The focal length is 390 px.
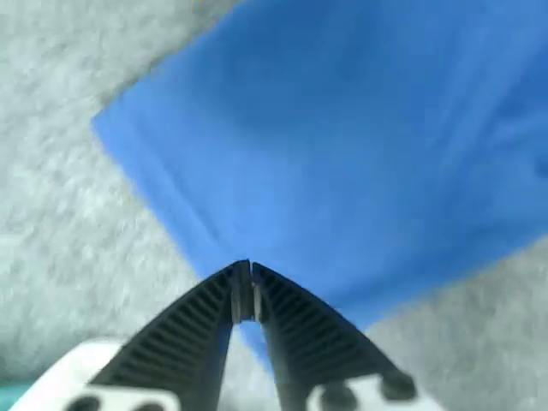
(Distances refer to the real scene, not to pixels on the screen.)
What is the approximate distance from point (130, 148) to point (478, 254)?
172 mm

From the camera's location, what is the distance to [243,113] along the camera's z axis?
0.566 feet

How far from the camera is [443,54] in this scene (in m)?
0.16

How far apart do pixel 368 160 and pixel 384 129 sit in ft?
0.05

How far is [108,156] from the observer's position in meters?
0.18

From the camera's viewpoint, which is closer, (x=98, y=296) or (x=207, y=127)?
(x=207, y=127)

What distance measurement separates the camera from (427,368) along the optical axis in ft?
0.68

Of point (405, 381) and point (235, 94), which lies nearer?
point (405, 381)

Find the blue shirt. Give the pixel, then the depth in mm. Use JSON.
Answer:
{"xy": [360, 137], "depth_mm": 173}

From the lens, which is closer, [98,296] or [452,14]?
[452,14]

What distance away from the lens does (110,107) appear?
0.574 feet

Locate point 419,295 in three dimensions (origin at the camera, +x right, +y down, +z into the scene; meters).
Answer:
(0.074, 0.045, 0.194)

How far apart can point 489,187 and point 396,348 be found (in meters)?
0.09

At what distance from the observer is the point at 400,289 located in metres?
0.19

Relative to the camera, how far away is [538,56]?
161 millimetres

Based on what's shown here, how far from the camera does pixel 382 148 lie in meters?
0.17

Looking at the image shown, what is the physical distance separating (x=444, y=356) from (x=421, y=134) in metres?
0.12

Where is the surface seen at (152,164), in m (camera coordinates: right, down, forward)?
(-0.056, -0.019, 0.181)
